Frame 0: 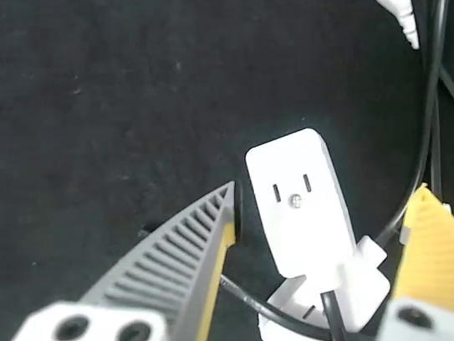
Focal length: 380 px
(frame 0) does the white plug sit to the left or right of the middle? right
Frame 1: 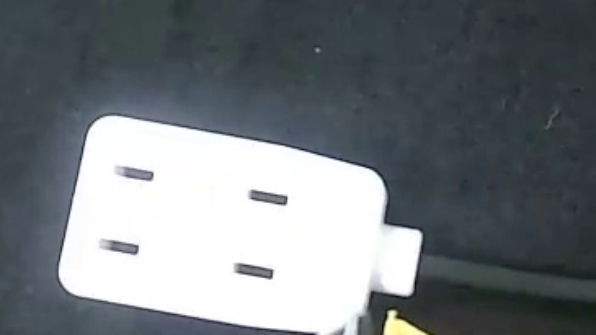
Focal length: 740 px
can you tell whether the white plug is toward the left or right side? left
